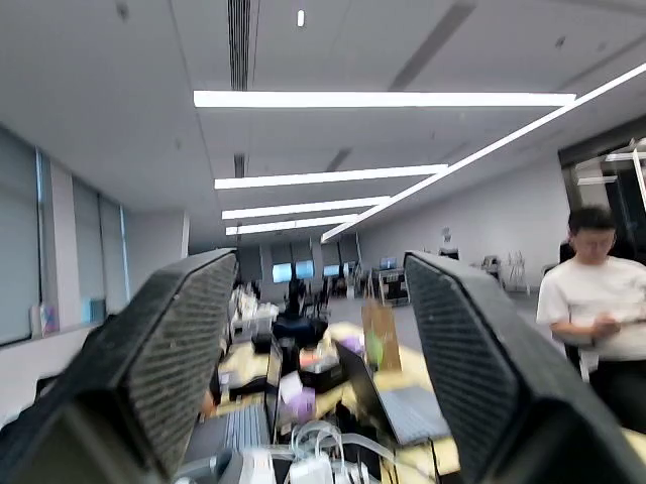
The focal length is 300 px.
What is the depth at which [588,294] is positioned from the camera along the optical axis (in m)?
1.480

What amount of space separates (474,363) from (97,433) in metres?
0.071

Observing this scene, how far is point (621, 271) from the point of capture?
4.823 feet

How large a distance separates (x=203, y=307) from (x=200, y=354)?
0.011 meters

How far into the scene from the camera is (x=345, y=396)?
1.094 metres

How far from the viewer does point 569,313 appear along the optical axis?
4.973 ft

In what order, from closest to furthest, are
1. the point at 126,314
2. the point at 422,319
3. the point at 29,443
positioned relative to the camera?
the point at 29,443 < the point at 126,314 < the point at 422,319

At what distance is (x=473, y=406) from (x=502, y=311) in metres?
0.022

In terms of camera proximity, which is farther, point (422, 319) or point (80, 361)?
point (422, 319)

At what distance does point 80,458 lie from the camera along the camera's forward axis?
0.046 m

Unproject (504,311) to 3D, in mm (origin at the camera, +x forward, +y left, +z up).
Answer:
(65, -39, -13)

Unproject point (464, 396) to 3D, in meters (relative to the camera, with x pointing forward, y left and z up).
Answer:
(0.070, -0.033, -0.034)

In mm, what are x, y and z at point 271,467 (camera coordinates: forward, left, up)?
(591, 96, -420)

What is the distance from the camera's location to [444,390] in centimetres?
7.6

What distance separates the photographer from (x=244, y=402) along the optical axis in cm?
119.0

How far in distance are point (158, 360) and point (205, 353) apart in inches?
0.74

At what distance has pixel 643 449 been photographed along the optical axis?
1.966 feet

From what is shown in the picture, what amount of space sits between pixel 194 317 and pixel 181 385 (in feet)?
0.048

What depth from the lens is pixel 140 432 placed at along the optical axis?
54mm

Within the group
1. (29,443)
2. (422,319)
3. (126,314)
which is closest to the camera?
(29,443)

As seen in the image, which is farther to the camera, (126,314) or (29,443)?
(126,314)

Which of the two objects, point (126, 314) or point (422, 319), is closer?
point (126, 314)
